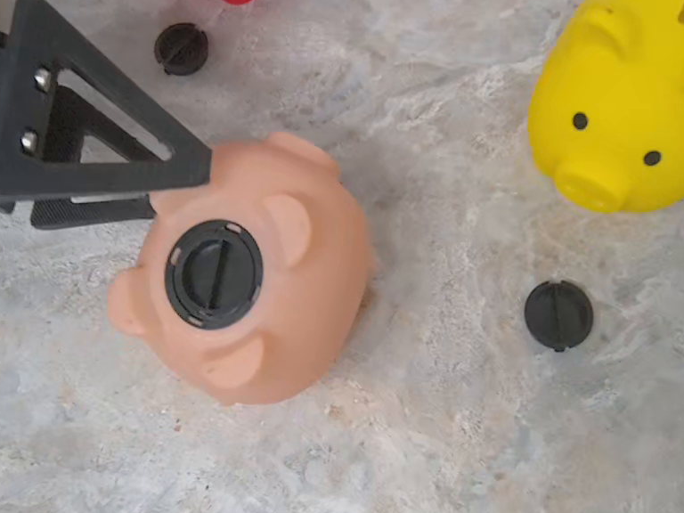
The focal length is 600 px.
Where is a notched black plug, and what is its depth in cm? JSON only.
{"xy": [215, 275], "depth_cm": 25.4}
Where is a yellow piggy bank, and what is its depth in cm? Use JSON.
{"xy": [647, 84], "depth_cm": 26.7}
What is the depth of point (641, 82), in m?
0.27
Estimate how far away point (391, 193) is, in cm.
36.6
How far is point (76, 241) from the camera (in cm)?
36.6
